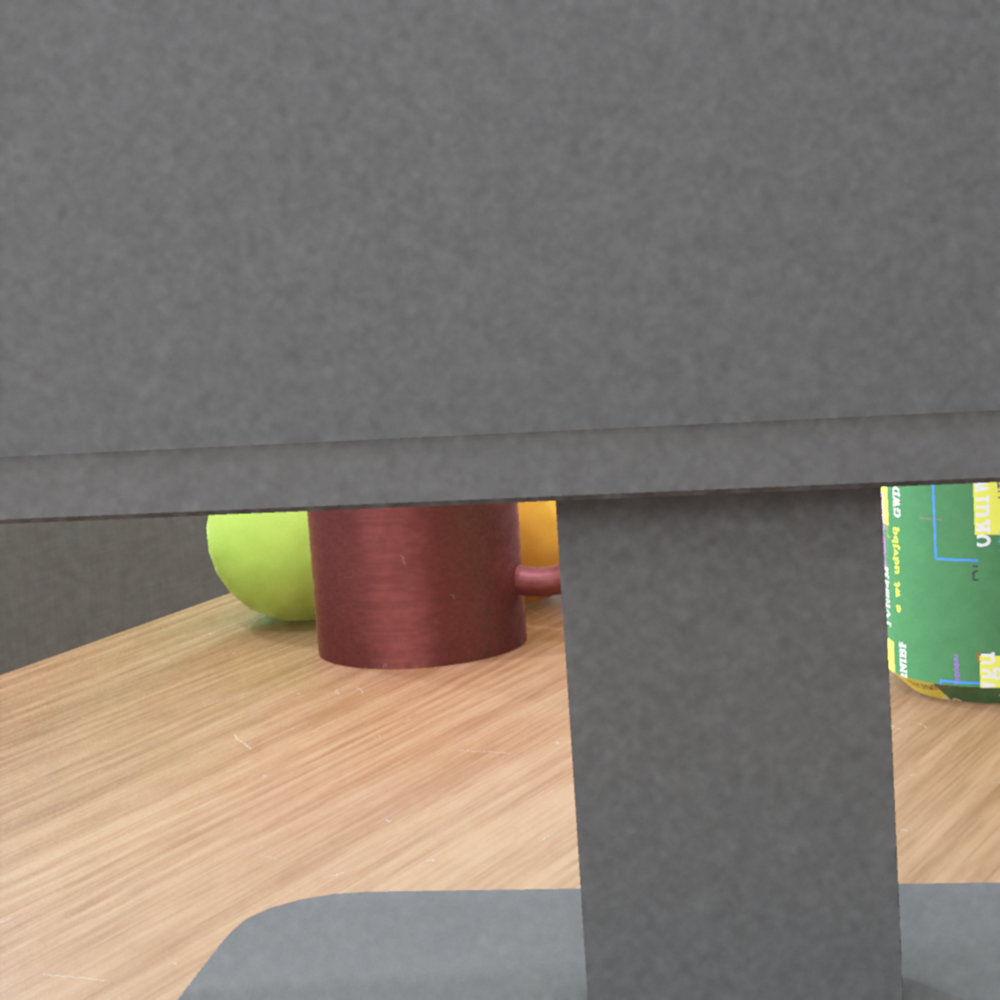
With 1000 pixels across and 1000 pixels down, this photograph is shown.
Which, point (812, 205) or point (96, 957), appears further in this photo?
point (96, 957)

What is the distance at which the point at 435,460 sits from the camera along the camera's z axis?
0.40 m

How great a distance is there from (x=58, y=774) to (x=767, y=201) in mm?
344

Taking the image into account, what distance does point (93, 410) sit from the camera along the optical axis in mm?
402

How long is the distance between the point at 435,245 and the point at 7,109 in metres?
0.08

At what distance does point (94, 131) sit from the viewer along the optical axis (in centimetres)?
39.4

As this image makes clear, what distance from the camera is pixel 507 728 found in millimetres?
670

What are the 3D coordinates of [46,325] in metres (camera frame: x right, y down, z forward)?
(-0.077, -0.030, 0.401)

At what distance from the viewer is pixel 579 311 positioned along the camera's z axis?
1.267 feet

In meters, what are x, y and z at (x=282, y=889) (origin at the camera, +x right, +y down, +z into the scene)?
(-0.050, 0.089, 0.539)

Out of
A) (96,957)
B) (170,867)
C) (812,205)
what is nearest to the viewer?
(812,205)

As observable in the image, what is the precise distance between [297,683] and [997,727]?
0.742 ft

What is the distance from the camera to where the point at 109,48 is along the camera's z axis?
39.1cm

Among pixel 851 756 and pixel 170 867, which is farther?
pixel 170 867

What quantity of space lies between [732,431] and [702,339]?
0.02 metres

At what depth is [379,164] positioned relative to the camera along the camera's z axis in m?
0.39

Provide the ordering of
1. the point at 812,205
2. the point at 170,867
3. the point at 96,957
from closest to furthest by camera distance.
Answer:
1. the point at 812,205
2. the point at 96,957
3. the point at 170,867

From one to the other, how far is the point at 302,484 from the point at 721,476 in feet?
0.23

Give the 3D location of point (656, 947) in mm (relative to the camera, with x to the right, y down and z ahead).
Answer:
(27, 79, 413)

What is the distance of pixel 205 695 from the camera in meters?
0.74

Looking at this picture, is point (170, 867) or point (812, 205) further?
point (170, 867)

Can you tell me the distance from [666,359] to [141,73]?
0.326 ft

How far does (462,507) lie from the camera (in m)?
0.75
